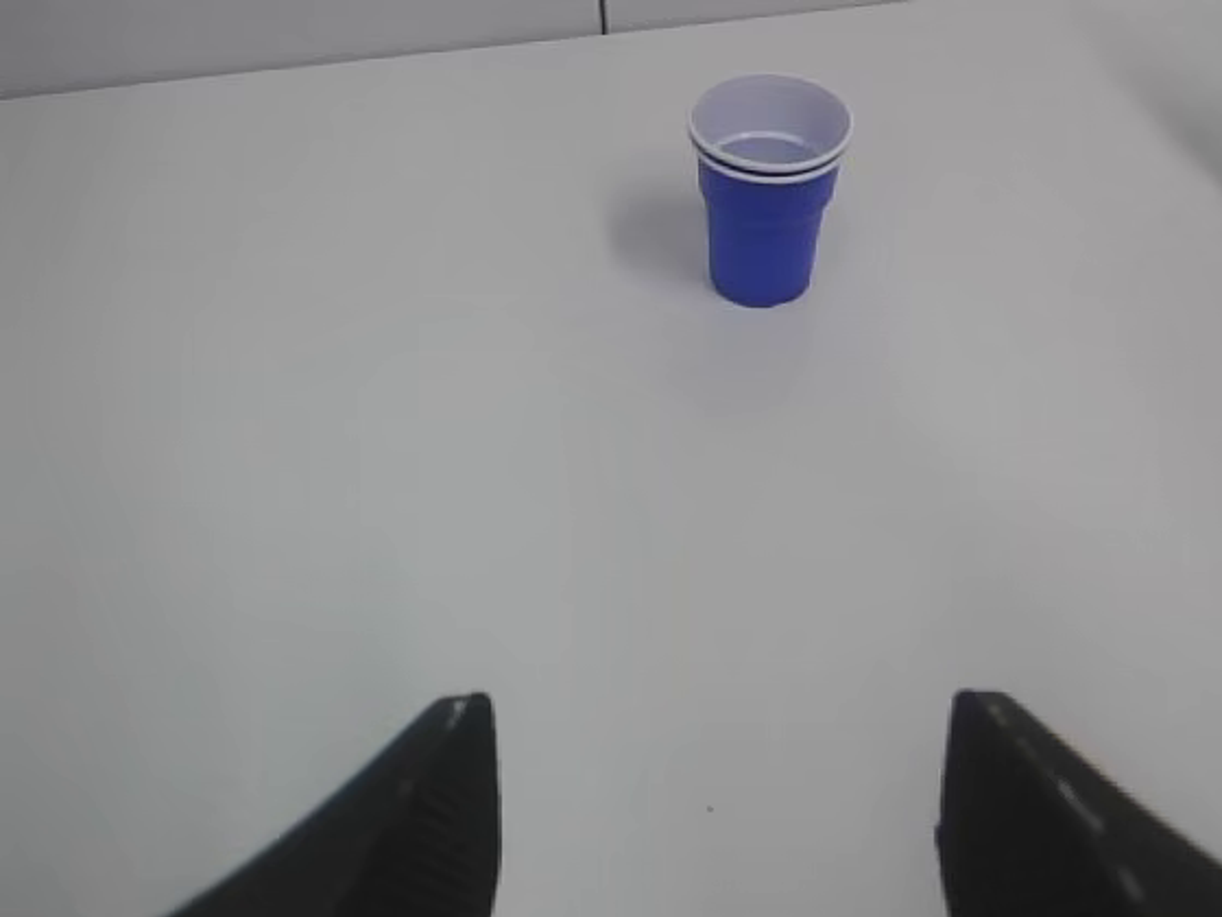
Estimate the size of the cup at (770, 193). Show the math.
True size: about 10.5 cm
Edges: (770, 75), (770, 304)
Size in pixels = 304 - 75 = 229 px
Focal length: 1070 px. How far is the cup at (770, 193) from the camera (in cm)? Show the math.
Depth = focal length * true size / size in pixels = 1070 * 10.5 / 229 = 49.1 cm
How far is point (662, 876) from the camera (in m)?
0.35
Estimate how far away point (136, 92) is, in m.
0.63
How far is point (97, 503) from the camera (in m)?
0.44
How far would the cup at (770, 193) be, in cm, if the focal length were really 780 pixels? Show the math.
Depth = focal length * true size / size in pixels = 780 * 10.5 / 229 = 35.8 cm
